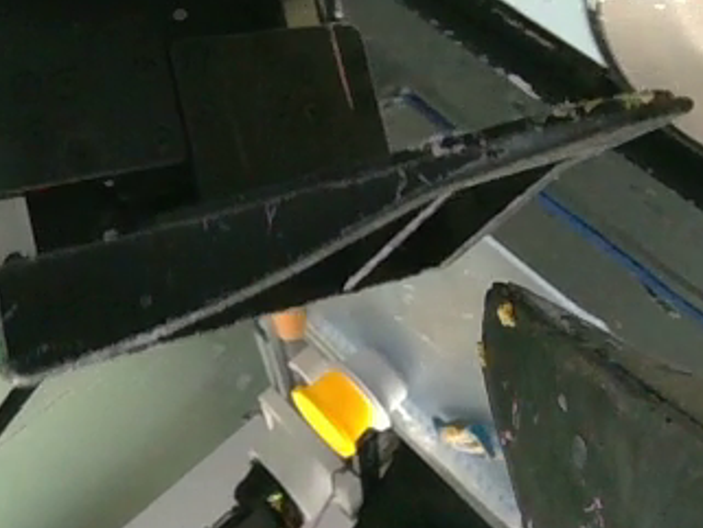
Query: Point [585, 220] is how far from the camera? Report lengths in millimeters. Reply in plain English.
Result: From where the picture was taken, point [585, 220] is about 415 millimeters away.
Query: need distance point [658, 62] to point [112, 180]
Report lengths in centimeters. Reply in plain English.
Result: From point [658, 62] to point [112, 180] it is 19.3 centimeters.
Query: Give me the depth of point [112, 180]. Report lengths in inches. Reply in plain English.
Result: From where the picture was taken, point [112, 180] is about 7.4 inches away.
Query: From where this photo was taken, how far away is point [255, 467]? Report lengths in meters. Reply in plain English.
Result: The depth of point [255, 467] is 1.136 meters.
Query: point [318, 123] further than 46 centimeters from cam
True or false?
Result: False.
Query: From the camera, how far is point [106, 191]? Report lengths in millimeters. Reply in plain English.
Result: The estimated depth of point [106, 191] from the camera is 188 millimeters.
